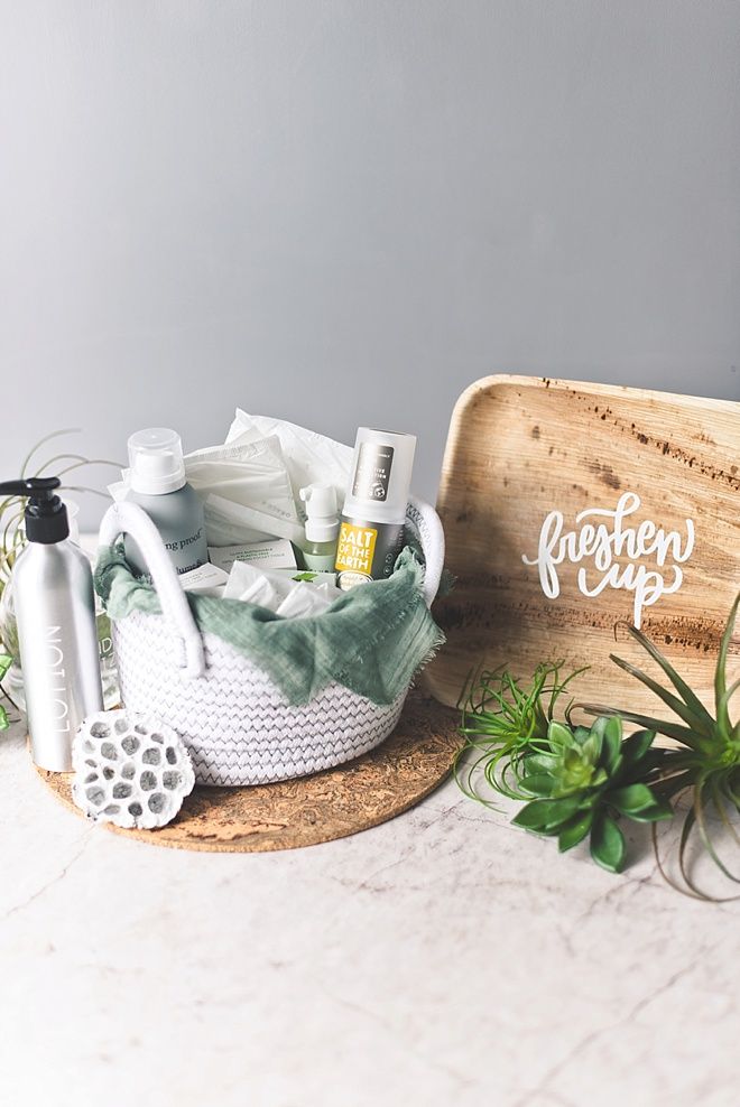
- How far into the scene is the white woven rope basket, counting from the camera? Tell me briefly.
- About 930 millimeters from the camera.
- Give me the width of the white woven rope basket, please. Tell me briefly.
- About 218 millimeters across.
- What is the depth value of the toiletry bottle @ (375,507)? Tell me briefly.
- It's roughly 1007 millimeters from the lens.
- How wide is the gray cosmetic bottle @ (165,499), for grasping purposes? Tell me briefly.
- I'd estimate 42 millimeters.
- Quick check: width of the toiletry bottle @ (375,507)? Tell me briefly.
- Just about 41 millimeters.
